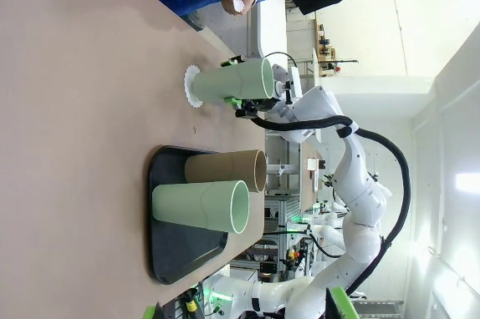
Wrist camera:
The move from the brown-tan cup at [235, 165] to the mint green cup at [217, 206] in camera left/right, up/down and forward/back is 1.9 cm left, 6.8 cm down and 13.0 cm back.
the on-screen vertical direction for getting the brown-tan cup at [235, 165] to the black tray at [180, 248] is down
